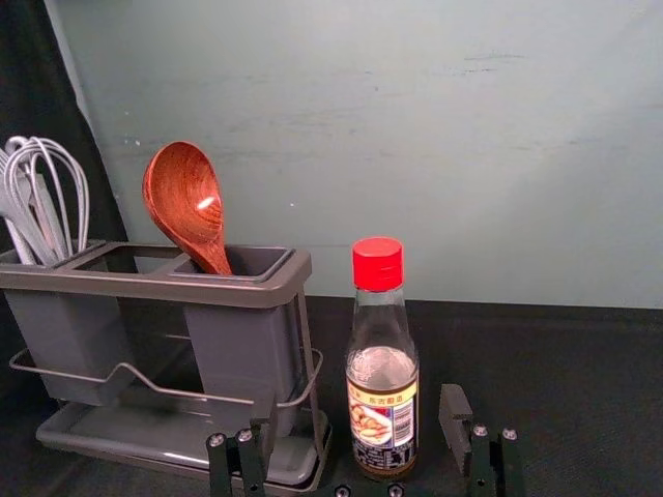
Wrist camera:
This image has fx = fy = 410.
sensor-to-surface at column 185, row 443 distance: 12.2 inches
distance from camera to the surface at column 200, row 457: 11.7 inches
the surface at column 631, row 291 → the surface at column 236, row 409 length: 30.8 inches
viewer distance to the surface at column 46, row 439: 12.4 inches
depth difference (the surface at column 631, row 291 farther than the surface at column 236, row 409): 19.0 inches
